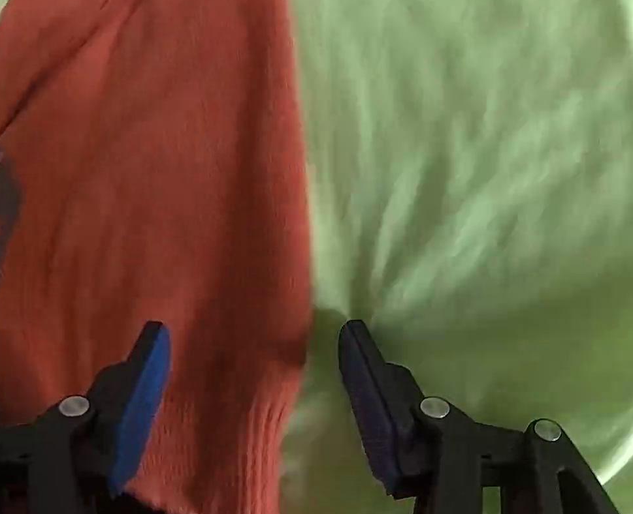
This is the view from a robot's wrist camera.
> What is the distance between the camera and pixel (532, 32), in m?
0.101 metres from the camera.
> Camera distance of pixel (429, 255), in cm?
Estimated at 11.4 centimetres.
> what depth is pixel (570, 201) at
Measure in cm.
About 9.6 centimetres.
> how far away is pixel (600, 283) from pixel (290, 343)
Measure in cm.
About 9.5 centimetres, straight-line.
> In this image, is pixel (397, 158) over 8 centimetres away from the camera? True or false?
True.
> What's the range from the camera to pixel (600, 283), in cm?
Roughly 9.1 centimetres.
